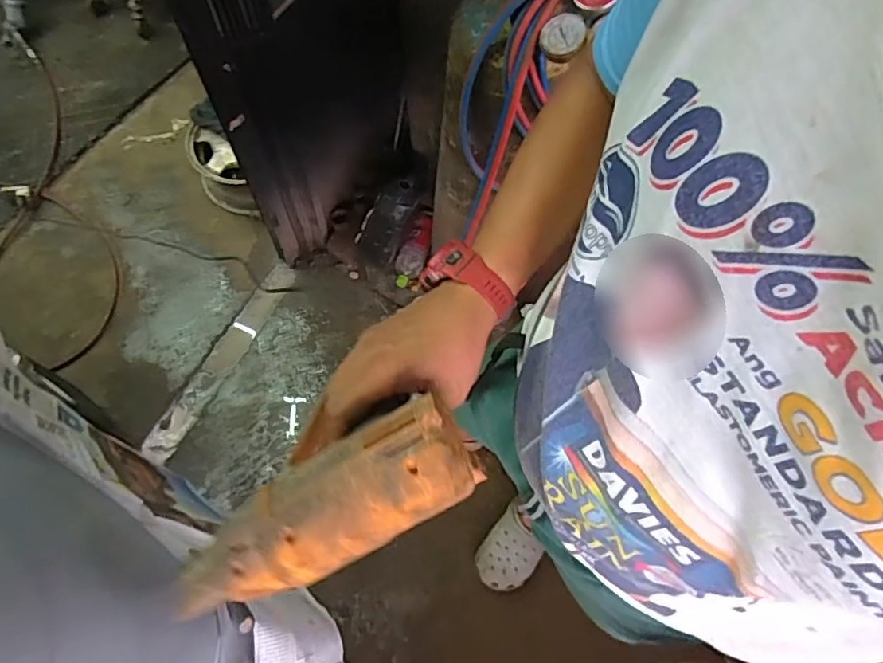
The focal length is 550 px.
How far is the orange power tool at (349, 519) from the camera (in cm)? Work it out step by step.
Edge pixels: (178, 597), (461, 435)
Real size across the view ≈ 22.4 cm
Size in the image = √((461 − 178)² + (597 − 435)²) = 326 px
Depth = focal length × real size ÷ size in the image = 550 × 22.4 ÷ 326 = 37.8 cm
